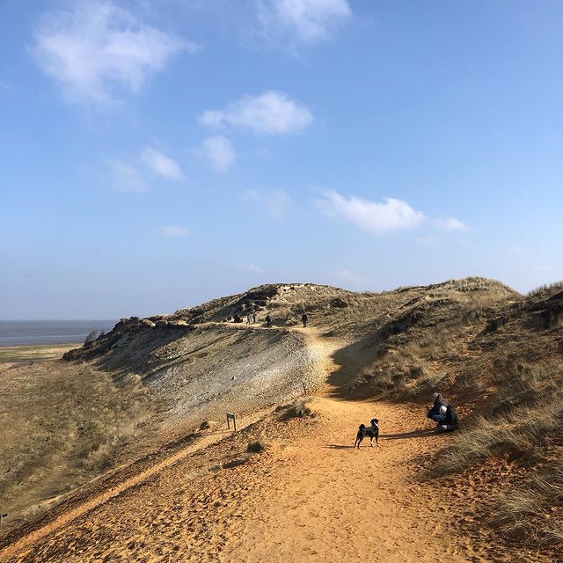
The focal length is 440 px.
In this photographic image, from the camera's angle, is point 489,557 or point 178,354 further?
point 178,354

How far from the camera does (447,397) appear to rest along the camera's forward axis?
14992mm

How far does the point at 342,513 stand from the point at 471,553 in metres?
2.36

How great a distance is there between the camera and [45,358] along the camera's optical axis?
67750 mm

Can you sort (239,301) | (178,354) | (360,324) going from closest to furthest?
(360,324), (178,354), (239,301)

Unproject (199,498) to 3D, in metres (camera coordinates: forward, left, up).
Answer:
(9.20, 1.74, -4.59)

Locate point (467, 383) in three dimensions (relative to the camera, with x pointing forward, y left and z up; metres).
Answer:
(14.98, -6.41, -3.53)

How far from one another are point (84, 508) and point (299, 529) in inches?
286

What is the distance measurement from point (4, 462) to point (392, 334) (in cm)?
2022

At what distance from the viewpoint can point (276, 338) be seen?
3306cm

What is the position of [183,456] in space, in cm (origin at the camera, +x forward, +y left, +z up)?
(1363, 307, -547)

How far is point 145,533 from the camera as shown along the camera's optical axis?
26.7 ft

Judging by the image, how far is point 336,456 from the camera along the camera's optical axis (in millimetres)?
10633

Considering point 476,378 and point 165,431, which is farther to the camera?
point 165,431

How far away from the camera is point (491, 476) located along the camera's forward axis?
7.77 m

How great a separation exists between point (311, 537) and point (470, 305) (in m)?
21.8

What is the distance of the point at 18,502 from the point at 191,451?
6.32 metres

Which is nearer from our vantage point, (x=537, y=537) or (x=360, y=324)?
(x=537, y=537)

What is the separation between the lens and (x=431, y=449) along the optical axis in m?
10.3

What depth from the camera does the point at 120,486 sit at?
12.5 metres

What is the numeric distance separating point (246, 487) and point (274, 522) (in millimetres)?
1841

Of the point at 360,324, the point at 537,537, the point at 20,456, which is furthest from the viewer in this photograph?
the point at 360,324

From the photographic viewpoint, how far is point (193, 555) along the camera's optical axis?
6820 mm
